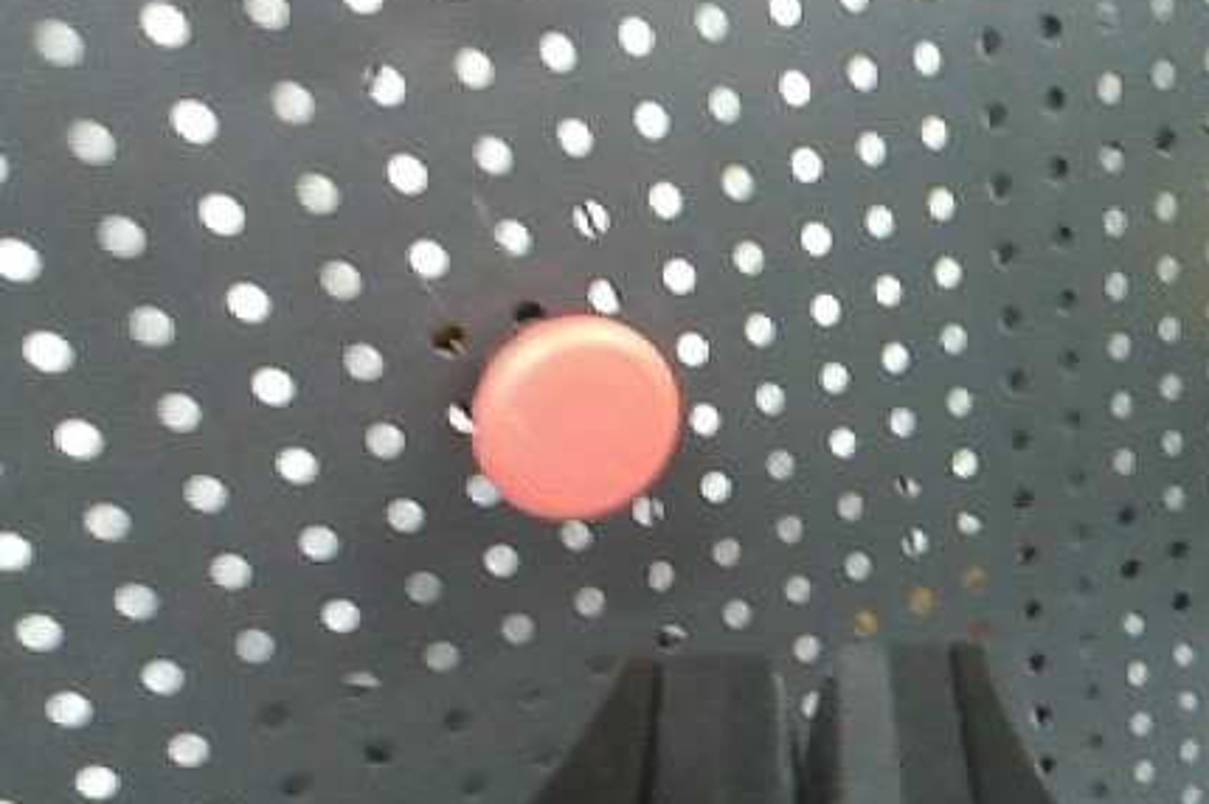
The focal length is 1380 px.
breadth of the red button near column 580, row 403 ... 4 centimeters
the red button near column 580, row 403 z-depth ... 25 centimeters
